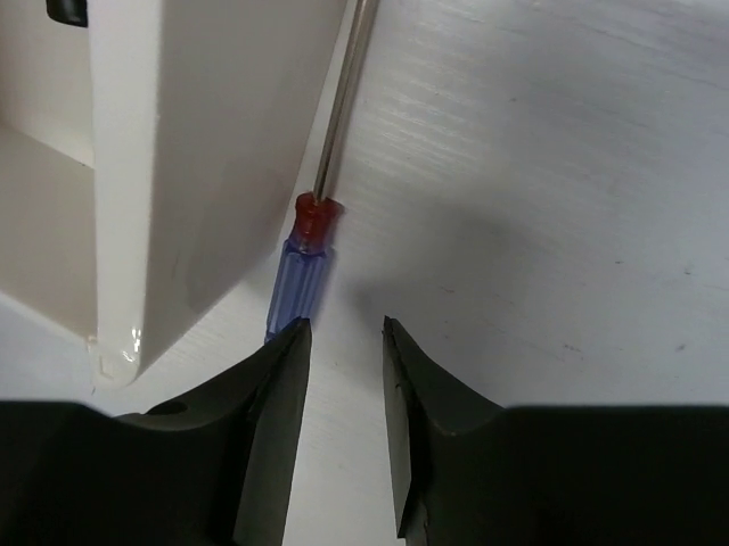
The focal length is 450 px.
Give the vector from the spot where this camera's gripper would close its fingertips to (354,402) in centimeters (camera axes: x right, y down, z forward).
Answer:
(0.2, 4.1, 6.2)

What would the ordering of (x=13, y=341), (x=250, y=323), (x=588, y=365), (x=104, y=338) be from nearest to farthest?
(x=104, y=338) < (x=588, y=365) < (x=250, y=323) < (x=13, y=341)

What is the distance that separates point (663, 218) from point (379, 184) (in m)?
0.085

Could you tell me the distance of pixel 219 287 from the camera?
0.143 m

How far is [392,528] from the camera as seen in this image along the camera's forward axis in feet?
0.846

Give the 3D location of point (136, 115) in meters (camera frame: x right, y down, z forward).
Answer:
(-0.040, -0.028, 0.076)

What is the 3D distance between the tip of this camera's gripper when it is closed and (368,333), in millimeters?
38

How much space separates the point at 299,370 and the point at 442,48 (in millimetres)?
99

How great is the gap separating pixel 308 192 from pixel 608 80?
0.097 m

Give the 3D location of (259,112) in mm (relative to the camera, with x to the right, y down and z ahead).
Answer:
(-26, -41, 110)

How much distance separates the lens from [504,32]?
4.57 inches

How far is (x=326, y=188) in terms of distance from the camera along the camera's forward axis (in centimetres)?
15.5

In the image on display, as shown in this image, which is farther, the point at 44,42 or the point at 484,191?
the point at 44,42

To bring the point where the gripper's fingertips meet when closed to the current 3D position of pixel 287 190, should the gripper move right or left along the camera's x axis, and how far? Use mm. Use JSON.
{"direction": "left", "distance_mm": 21}

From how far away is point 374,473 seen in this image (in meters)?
0.236

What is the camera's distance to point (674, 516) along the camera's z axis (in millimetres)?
29

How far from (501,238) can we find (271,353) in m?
0.083

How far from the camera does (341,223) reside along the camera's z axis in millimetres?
163

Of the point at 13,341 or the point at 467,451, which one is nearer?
the point at 467,451

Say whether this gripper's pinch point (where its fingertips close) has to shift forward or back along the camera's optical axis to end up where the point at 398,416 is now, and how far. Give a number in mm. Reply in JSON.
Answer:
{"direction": "back", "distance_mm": 52}

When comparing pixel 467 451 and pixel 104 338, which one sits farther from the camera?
pixel 104 338

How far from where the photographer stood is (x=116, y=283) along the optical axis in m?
0.102

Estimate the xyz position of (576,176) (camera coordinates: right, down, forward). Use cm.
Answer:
(6.1, -3.0, 12.8)

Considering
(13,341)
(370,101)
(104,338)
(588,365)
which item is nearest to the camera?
(104,338)

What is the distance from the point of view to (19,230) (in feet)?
0.469

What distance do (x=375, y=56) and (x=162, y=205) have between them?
7.8 centimetres

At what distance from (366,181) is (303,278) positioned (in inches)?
1.78
